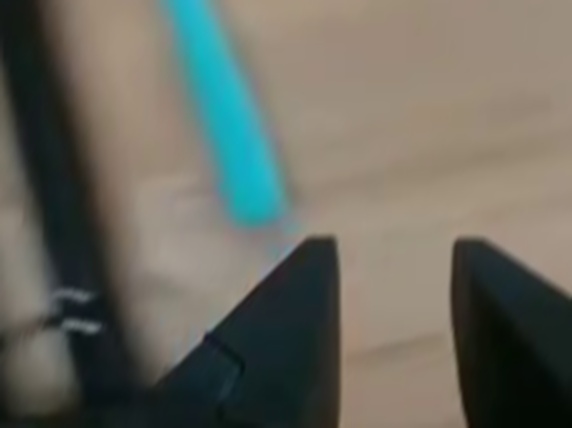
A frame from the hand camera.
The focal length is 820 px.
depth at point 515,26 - 0.279 m
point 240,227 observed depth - 0.306 m
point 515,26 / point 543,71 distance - 0.019 m
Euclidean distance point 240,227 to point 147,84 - 0.064 m
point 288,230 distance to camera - 0.304 m
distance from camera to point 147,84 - 0.306 m
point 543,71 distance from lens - 0.280 m
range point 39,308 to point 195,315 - 0.059 m
